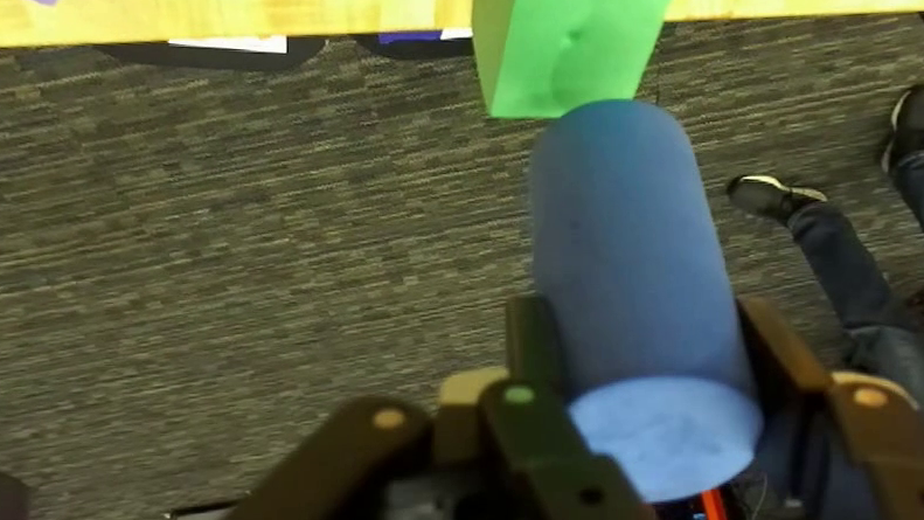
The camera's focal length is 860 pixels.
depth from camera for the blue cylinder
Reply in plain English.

The camera sees the blue cylinder at a depth of 6.2 inches.

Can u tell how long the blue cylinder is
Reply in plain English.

The actual length of the blue cylinder is close to 3.4 inches.

